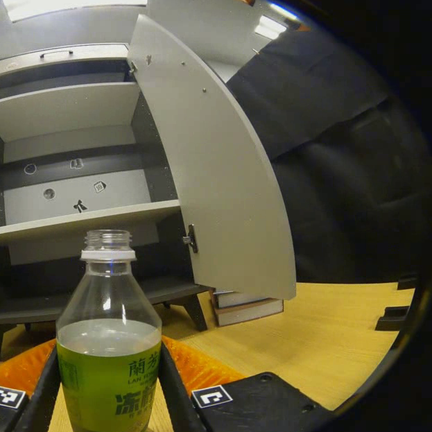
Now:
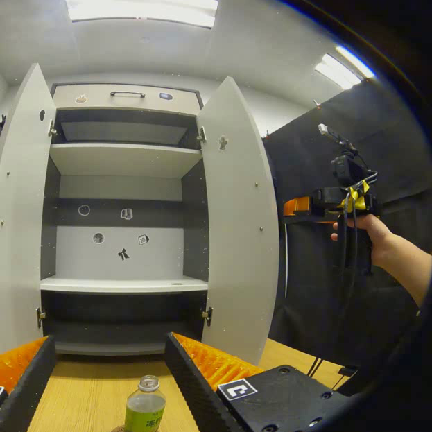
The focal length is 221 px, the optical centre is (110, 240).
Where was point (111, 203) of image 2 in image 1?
[58, 157]
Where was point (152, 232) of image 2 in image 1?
[108, 178]
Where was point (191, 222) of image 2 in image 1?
[151, 162]
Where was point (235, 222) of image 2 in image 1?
[181, 110]
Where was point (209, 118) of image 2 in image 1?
[134, 49]
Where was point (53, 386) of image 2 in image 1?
hidden
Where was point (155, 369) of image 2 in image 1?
hidden
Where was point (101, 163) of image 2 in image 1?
[39, 118]
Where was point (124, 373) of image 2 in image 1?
hidden
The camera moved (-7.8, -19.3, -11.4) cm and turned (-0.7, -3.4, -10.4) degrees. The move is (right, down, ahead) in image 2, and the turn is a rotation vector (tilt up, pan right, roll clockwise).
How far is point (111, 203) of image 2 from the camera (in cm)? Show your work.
In image 1: (58, 157)
Lens distortion: too large to triangulate
Depth by eye ≈ 80.6 cm
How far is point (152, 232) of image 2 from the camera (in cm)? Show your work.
In image 1: (108, 178)
Lens distortion: too large to triangulate
Depth by eye ≈ 80.3 cm
